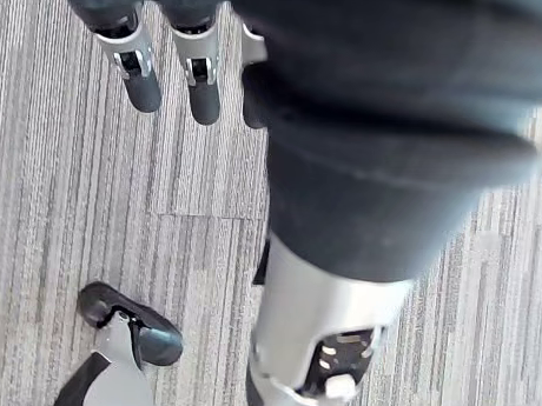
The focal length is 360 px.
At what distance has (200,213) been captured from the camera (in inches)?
24.03

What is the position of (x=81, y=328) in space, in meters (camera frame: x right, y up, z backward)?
(-0.291, -0.194, -0.540)

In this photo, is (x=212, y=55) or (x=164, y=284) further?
(x=164, y=284)

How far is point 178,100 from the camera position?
1.896 ft

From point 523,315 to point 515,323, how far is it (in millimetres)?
50

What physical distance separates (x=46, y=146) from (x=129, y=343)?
0.312m

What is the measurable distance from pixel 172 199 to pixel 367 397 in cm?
64.0

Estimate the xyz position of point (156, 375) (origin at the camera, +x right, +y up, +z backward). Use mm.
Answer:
(-191, -287, -597)

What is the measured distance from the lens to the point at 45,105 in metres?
0.495

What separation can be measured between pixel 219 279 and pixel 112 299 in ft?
0.597

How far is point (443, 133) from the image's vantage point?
0.046 meters

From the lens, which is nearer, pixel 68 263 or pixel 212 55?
pixel 212 55

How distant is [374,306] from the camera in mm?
64

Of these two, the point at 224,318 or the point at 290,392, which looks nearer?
the point at 290,392

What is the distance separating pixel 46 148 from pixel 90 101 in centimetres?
9.5

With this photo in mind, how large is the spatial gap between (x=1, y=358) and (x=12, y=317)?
0.195ft

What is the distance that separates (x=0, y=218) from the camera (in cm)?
48.1

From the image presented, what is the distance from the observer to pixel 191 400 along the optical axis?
63.0 cm

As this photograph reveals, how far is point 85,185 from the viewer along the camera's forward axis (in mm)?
526

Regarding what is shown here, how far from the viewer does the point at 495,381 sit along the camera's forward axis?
1.151 meters

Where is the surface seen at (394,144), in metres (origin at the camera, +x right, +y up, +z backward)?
(0.015, 0.007, -0.046)

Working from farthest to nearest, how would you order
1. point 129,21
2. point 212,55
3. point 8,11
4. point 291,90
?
point 8,11 → point 212,55 → point 129,21 → point 291,90

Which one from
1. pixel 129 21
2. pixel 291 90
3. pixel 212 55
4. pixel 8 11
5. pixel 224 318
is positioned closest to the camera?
pixel 291 90
